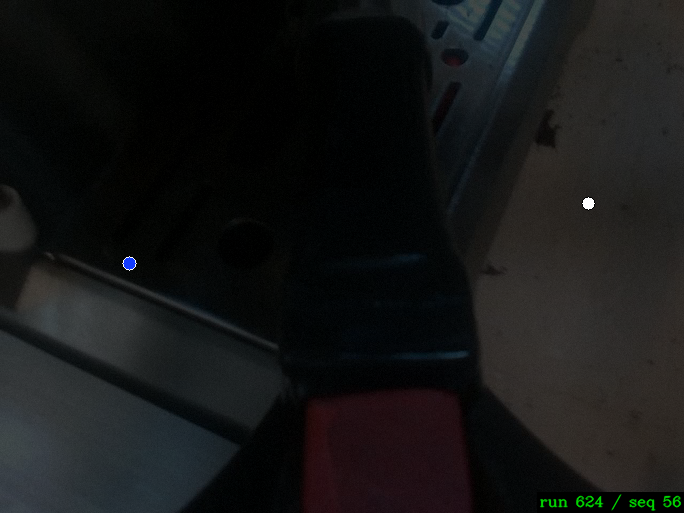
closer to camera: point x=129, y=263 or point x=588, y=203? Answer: Point x=129, y=263.
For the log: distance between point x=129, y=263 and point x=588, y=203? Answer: Roughly 7.8 in.
